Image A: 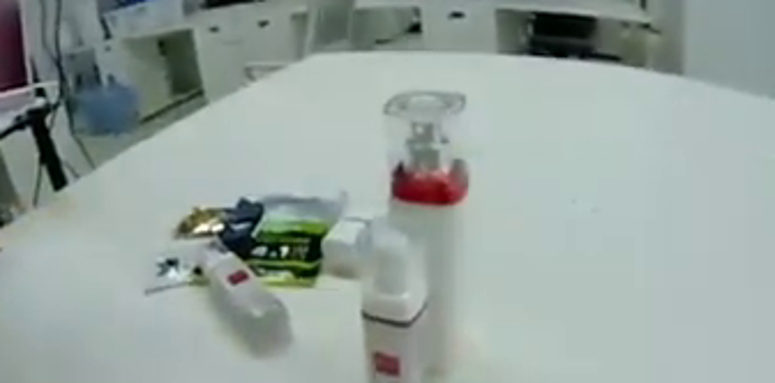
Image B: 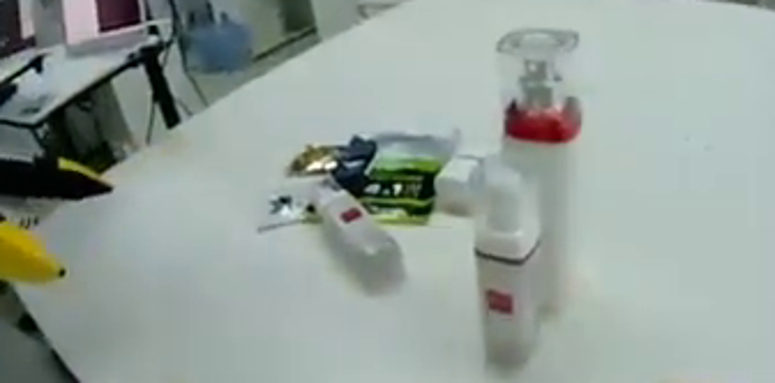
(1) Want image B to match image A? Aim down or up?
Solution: up
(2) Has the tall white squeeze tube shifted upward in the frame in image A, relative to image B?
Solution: no
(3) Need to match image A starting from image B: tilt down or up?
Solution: up
